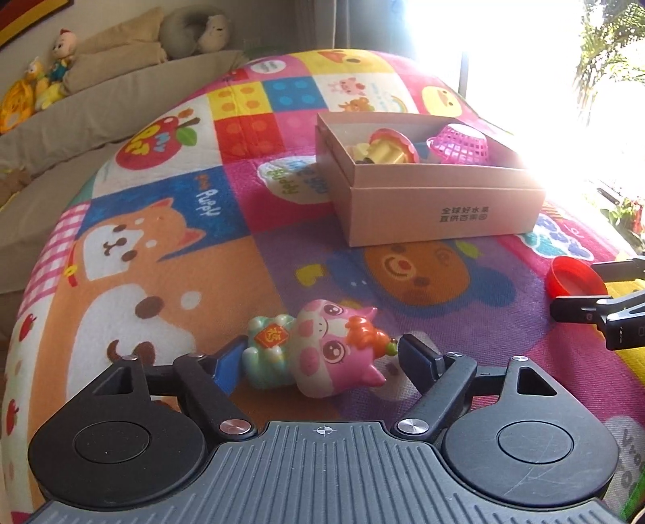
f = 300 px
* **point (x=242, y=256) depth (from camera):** 235 millimeters
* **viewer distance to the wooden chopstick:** Not visible
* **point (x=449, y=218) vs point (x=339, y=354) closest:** Point (x=339, y=354)
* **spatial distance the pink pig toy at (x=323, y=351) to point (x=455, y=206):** 172 millimeters
